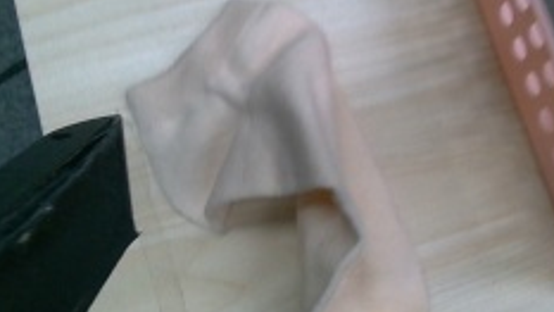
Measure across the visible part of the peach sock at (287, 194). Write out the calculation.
True size: about 7.0 cm
Edge pixels: (208, 228), (370, 159)
Size in the image = sqrt((370 - 208)^2 + (228 - 159)^2) = 176 px
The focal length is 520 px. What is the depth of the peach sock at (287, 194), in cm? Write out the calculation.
Distance = focal length * true size / size in the image = 520 * 7.0 / 176 = 20.7 cm
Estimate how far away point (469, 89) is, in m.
0.224
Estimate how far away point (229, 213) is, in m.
0.205
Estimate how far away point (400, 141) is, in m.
0.216
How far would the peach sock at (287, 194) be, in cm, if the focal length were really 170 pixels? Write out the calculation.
Distance = focal length * true size / size in the image = 170 * 7.0 / 176 = 6.8 cm
